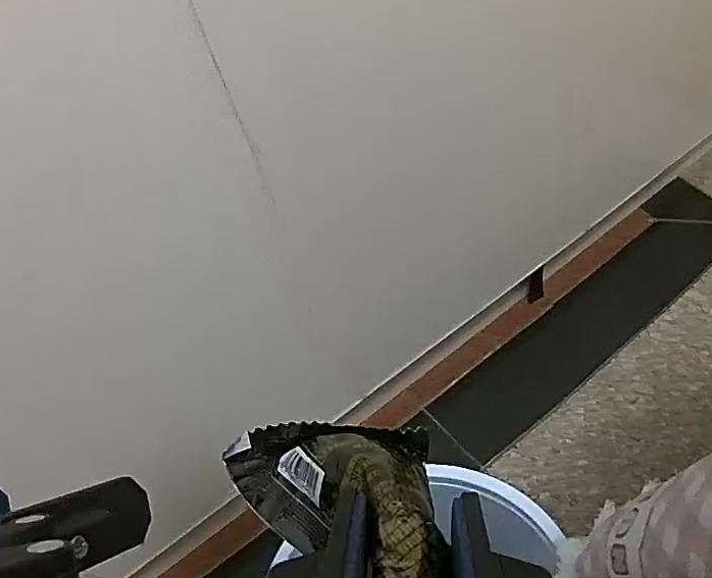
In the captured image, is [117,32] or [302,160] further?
[302,160]

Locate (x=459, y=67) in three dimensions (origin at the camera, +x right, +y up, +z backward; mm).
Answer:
(88, 197, -528)

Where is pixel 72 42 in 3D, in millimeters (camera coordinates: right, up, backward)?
(-172, 152, -334)

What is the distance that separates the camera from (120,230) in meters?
0.432

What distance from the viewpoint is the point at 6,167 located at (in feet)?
1.154

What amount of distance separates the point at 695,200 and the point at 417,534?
1.000 meters

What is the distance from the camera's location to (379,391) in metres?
0.769

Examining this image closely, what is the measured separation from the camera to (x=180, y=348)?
0.532m

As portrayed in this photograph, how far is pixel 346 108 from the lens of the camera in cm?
48.9

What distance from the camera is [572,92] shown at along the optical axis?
0.641m

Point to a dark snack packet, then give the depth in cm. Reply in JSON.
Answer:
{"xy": [387, 512], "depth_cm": 11.7}

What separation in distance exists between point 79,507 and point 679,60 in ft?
2.793

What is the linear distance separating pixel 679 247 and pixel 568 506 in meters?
0.453

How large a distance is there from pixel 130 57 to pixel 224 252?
187mm

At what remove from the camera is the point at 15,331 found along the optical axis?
41.9 centimetres

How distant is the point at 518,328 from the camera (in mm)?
854

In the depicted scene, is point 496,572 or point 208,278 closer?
point 496,572

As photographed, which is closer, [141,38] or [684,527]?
[684,527]
